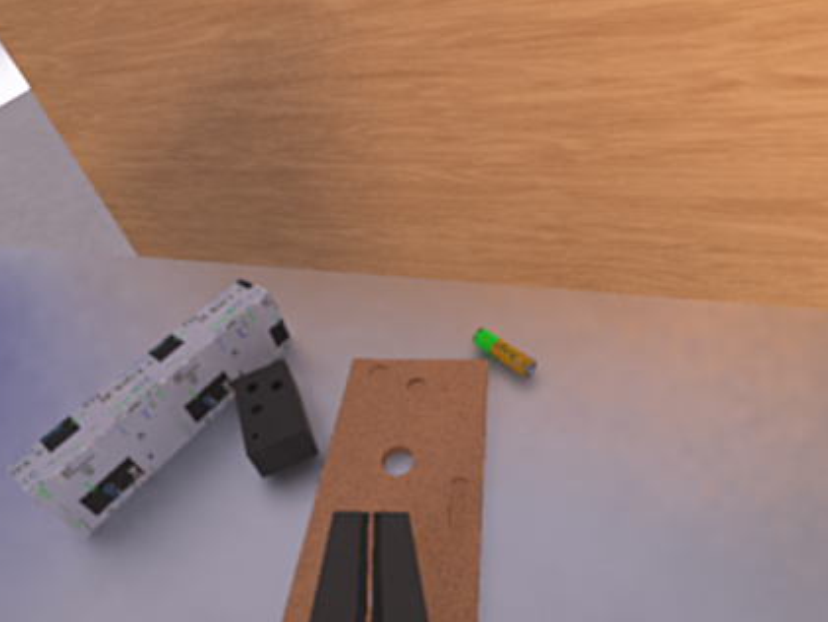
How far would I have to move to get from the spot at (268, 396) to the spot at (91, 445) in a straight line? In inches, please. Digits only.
4.5
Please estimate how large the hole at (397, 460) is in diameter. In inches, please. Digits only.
0.8
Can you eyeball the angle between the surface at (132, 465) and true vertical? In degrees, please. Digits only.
0
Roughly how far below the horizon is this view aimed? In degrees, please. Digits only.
44
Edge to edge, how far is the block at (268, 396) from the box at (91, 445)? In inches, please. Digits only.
0.5
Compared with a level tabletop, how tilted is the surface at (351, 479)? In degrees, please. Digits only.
0
